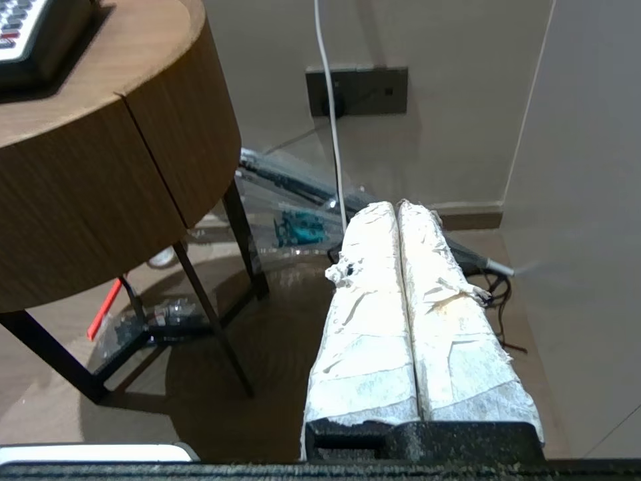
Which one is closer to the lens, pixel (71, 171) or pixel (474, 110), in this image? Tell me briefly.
Pixel (71, 171) is nearer.
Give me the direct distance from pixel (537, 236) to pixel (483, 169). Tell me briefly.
It's about 0.206 m.
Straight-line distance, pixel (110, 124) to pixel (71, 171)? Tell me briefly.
Approximately 0.046 m.
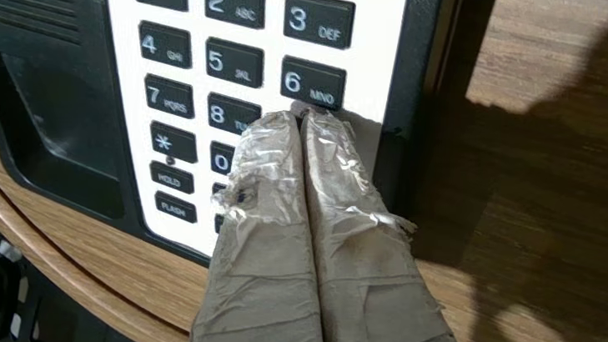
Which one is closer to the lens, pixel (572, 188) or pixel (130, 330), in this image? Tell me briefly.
Pixel (572, 188) is nearer.
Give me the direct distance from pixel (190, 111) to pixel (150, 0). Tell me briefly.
It's about 0.031 m.
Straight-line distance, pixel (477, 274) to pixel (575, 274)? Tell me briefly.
Approximately 0.028 m.
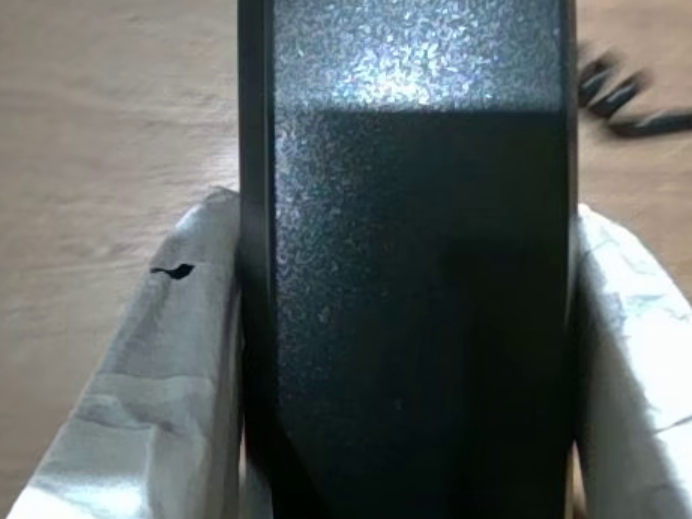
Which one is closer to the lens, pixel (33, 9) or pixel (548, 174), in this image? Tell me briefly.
Pixel (548, 174) is nearer.
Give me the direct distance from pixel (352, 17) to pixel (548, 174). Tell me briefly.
It's about 0.022 m.
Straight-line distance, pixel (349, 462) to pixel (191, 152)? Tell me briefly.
Approximately 0.795 m.
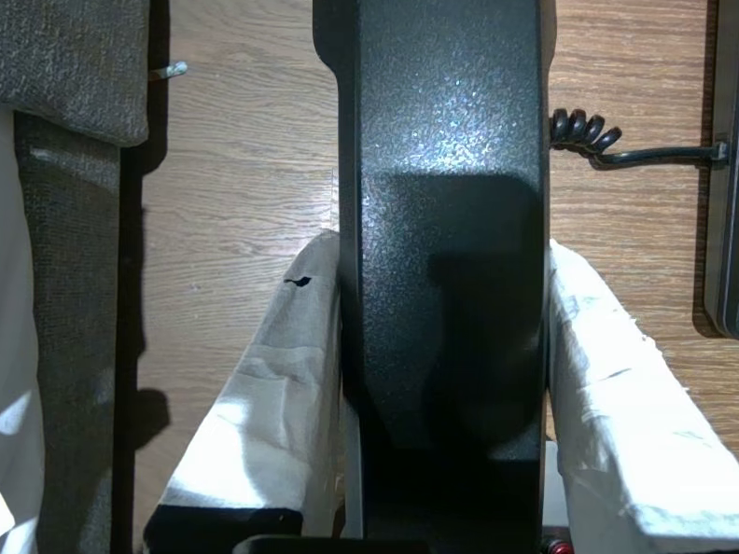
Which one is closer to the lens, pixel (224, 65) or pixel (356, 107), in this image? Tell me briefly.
Pixel (356, 107) is nearer.
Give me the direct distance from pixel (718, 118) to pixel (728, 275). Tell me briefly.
It's about 0.070 m.
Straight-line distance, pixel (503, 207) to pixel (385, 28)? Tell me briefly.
Approximately 0.031 m.
